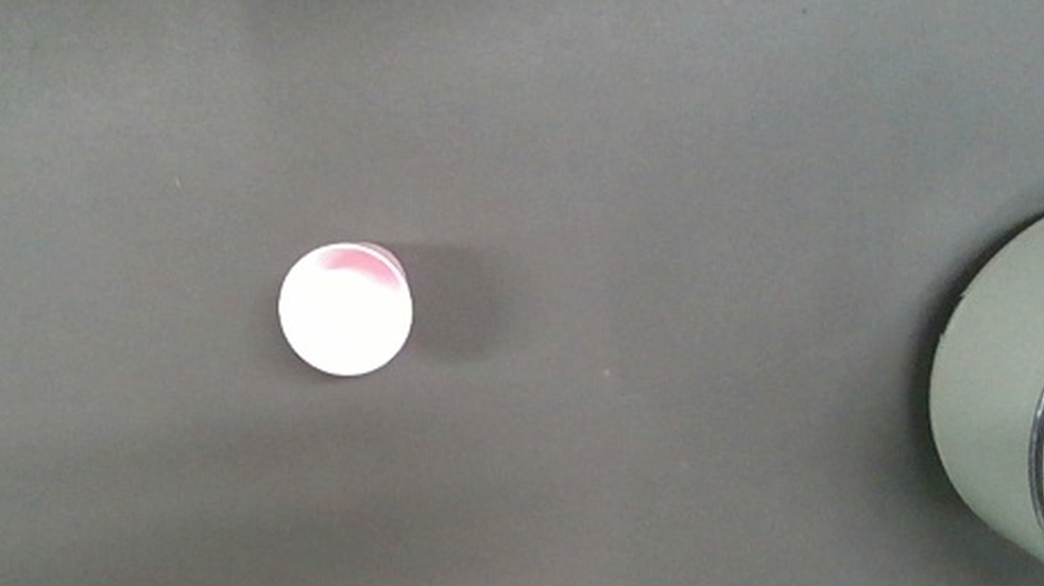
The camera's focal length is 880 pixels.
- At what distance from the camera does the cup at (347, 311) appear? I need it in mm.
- Around 512 mm
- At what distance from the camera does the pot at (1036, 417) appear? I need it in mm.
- Around 470 mm
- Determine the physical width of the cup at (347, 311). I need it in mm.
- Around 77 mm
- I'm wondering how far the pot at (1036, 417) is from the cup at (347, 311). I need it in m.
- Around 0.384 m
